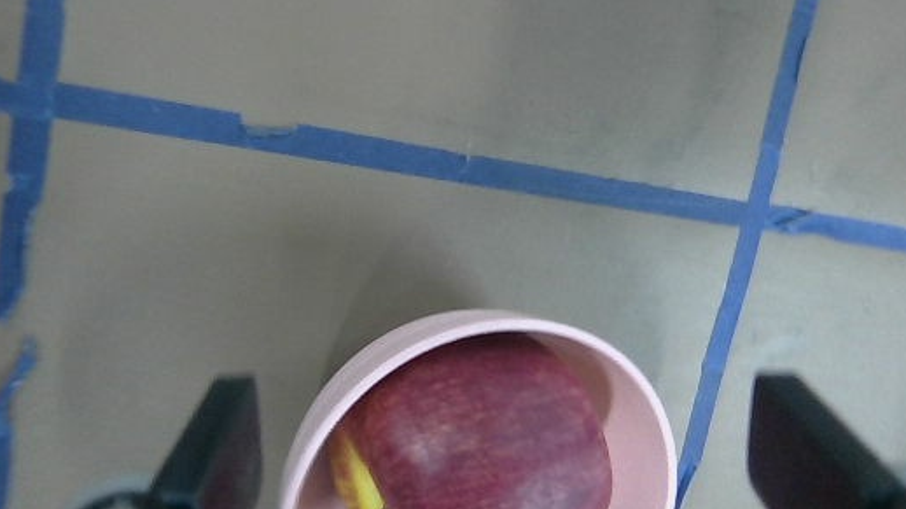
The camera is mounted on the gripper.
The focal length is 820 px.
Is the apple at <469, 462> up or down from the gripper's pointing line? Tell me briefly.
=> You'd move down.
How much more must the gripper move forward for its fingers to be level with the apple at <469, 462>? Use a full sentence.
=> Along where the gripper points, the separation between its tips and the apple at <469, 462> is 0.051 m.
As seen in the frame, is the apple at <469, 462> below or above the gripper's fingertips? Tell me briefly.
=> The apple at <469, 462> appears below the gripper's fingertips in the frame.
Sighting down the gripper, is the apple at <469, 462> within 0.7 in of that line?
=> Nope.
